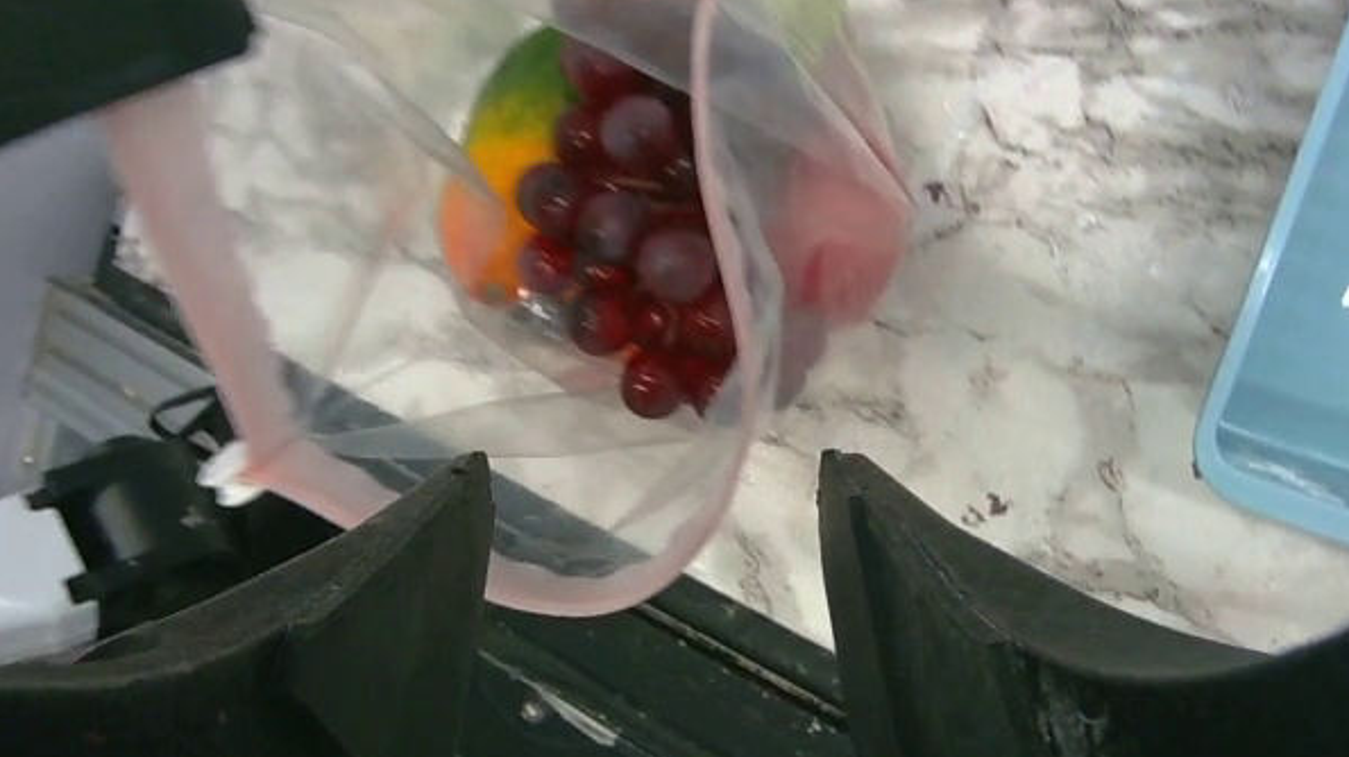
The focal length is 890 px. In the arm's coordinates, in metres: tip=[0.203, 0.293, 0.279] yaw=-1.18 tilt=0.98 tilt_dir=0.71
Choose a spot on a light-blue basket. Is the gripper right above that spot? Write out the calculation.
Light-blue basket: at (1304, 436)
Going straight down, the gripper lands at: (940, 426)
Offset right in the image ~ 0.133 m
Offset up in the image ~ -0.003 m
Image right, in the arm's axes = (cos(yaw), sin(yaw)) = (cos(-1.18), sin(-1.18)) = (0.381, -0.925)
Image up, in the arm's axes = (-sin(yaw), cos(yaw)) = (0.925, 0.381)
Move = offset right * image right + offset up * image up = 0.133 * (0.381, -0.925) + (-0.003) * (0.925, 0.381) = (0.048, -0.124) m
Target = tip + move = (0.203, 0.293) + (0.048, -0.124) = (0.251, 0.169) m
Length of the move = sqrt(0.048**2 + (-0.124)**2) = 0.133 m
Lined up (within 0.02 m)? 0.133 >= 0.02, so no
